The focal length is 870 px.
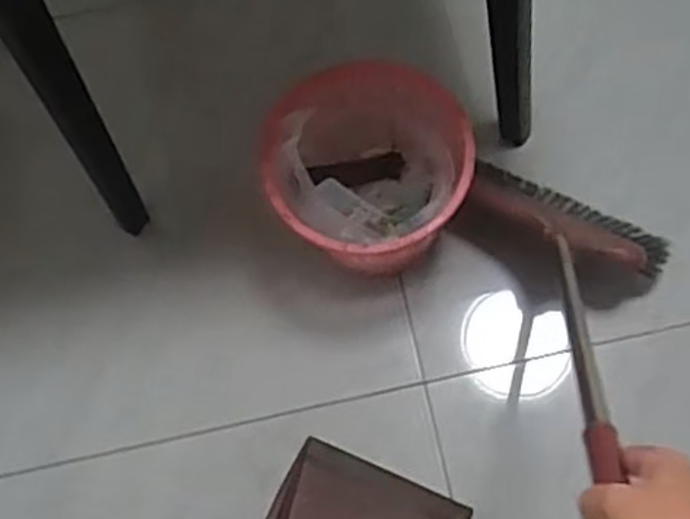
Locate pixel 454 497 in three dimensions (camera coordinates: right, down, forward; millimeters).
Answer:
(166, 361, 1326)

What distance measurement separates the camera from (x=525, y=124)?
147.2cm

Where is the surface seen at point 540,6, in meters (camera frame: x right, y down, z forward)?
(0.364, -0.471, 1.616)

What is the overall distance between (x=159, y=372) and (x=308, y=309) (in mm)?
268

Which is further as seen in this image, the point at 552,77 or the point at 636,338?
the point at 552,77

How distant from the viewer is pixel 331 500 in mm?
1336

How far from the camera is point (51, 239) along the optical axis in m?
1.541

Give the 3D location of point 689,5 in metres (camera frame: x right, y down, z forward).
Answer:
(0.631, -0.467, 1.587)

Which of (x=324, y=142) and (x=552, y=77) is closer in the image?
(x=324, y=142)

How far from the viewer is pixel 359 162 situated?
1398 millimetres

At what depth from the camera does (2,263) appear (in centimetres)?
153.6

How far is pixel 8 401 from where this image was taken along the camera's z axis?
1.455m

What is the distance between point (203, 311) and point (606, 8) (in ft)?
2.966

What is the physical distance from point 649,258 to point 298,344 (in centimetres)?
58.0

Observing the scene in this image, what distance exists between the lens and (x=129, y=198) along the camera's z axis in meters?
1.419

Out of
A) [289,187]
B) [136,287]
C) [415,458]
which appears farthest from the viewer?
[136,287]

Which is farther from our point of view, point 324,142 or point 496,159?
point 496,159

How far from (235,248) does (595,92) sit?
70.1 cm

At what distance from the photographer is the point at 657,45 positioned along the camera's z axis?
1565 millimetres

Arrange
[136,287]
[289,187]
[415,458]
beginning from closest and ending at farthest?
[289,187], [415,458], [136,287]

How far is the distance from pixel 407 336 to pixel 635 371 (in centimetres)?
36.8

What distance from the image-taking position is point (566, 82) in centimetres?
157.4

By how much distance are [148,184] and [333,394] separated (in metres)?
0.489
